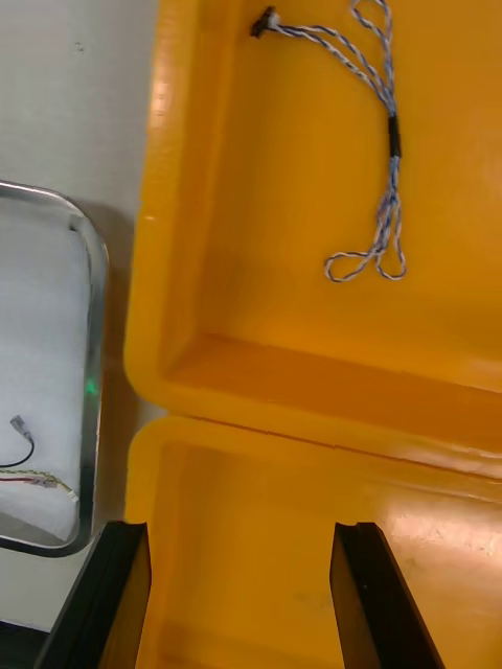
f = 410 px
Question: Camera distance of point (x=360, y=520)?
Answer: 29.1 cm

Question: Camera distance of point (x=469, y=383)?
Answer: 24.9 cm

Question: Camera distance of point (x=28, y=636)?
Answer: 38.1 cm

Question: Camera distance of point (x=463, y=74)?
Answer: 19.9 cm

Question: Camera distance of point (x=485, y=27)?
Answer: 19.2 cm

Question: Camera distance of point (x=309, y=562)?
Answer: 30.9 cm

